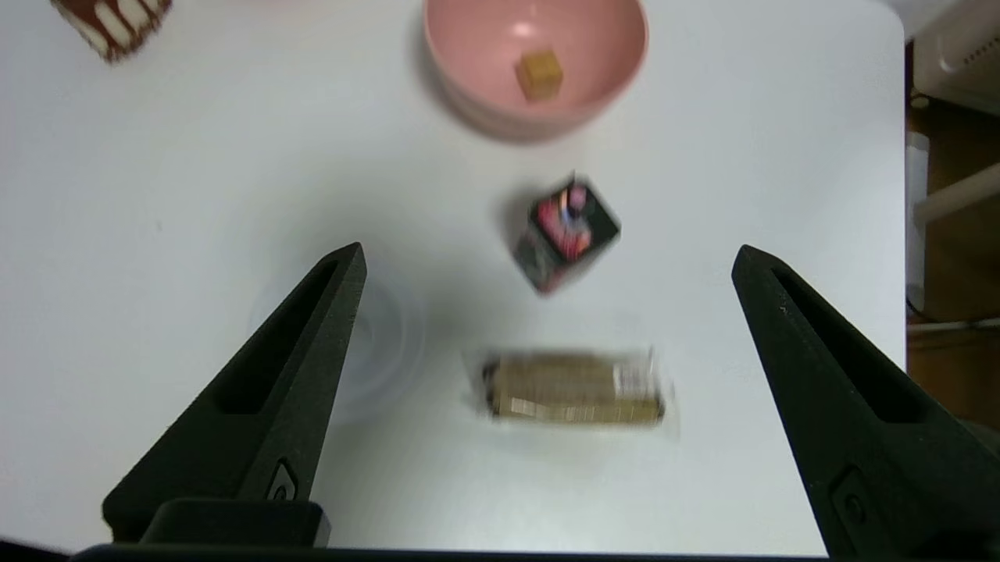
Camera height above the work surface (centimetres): 33.8
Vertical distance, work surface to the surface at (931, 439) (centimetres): 27.3
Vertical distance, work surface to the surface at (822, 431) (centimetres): 25.7
